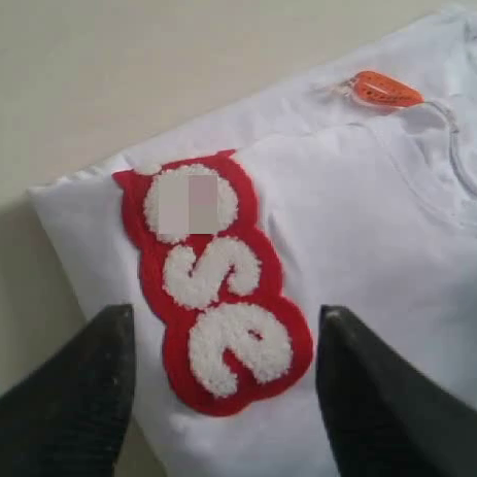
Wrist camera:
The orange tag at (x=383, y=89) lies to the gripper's right.
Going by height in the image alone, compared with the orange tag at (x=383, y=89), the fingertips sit lower.
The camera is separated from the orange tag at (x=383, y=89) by 35.8 centimetres.
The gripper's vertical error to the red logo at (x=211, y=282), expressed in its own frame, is 4.8 centimetres down.
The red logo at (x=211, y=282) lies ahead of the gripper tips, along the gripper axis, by 11.5 centimetres.
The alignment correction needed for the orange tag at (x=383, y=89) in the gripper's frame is 11.0 centimetres to the right and 2.4 centimetres up.
